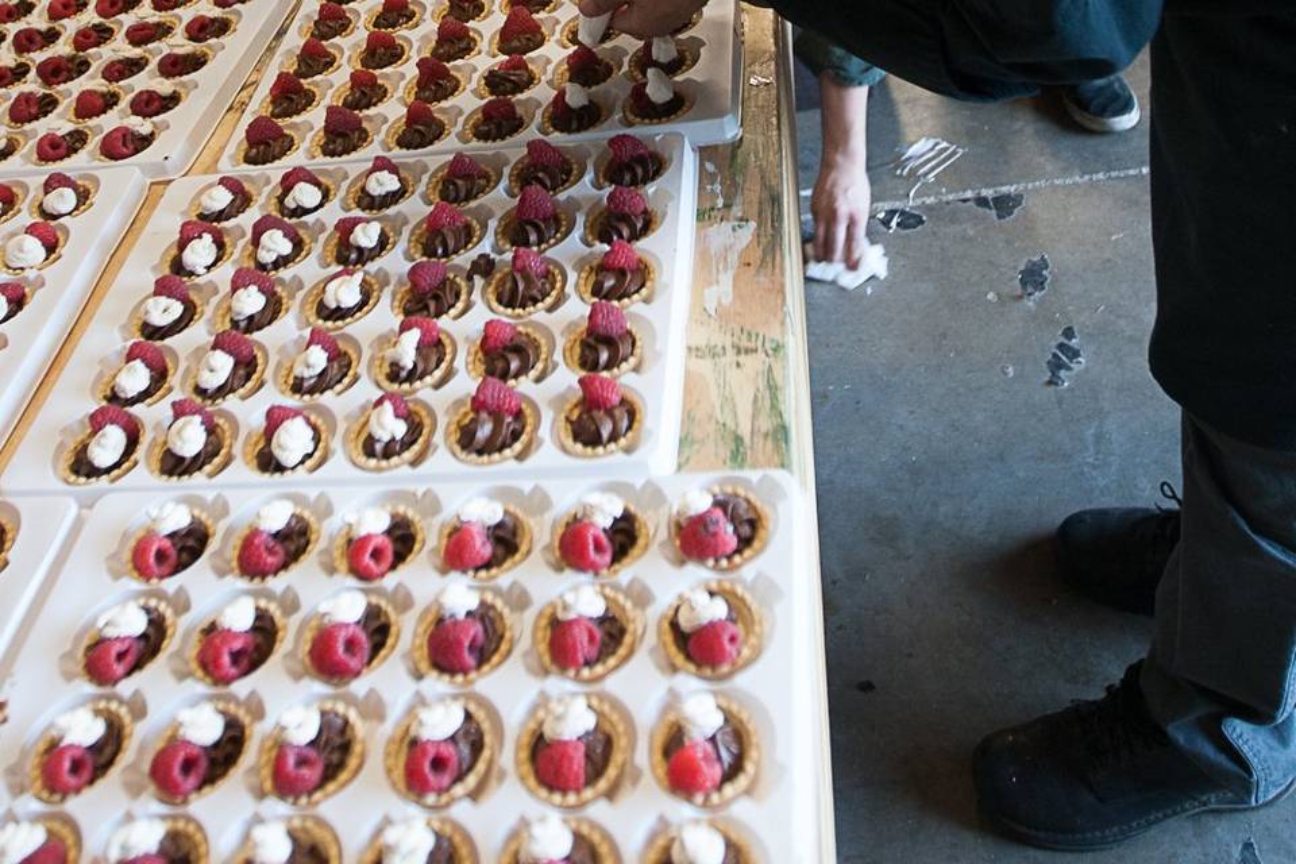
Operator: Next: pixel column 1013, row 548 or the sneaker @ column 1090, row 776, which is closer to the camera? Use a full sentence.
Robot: Comparing pixel column 1013, row 548 and the sneaker @ column 1090, row 776, the smaller distance from the camera belongs to the sneaker @ column 1090, row 776.
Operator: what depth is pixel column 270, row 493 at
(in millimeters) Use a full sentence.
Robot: The distance from the camera to pixel column 270, row 493 is 1349 millimeters.
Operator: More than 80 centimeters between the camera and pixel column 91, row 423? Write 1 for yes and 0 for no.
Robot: 1
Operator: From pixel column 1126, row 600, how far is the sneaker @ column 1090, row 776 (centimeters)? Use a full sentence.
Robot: The distance separating pixel column 1126, row 600 and the sneaker @ column 1090, row 776 is roughly 27.1 centimeters.
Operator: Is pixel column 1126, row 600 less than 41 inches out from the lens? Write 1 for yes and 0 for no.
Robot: 0
